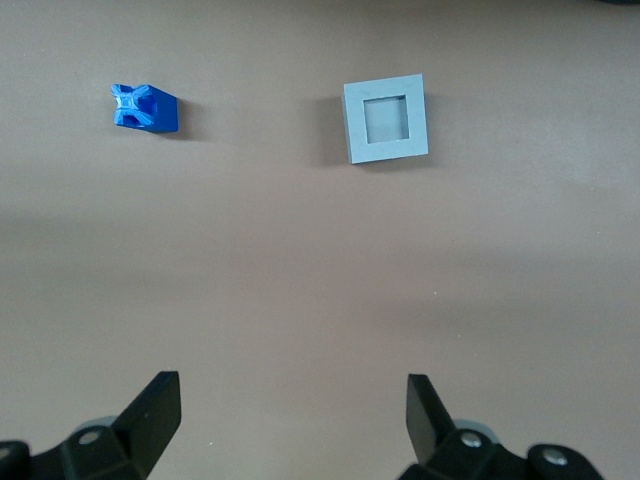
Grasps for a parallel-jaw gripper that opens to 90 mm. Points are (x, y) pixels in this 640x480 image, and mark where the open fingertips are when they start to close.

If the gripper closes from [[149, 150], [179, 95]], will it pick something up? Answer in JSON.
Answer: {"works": false, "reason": "slips"}

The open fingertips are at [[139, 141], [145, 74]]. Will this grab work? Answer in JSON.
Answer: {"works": true}

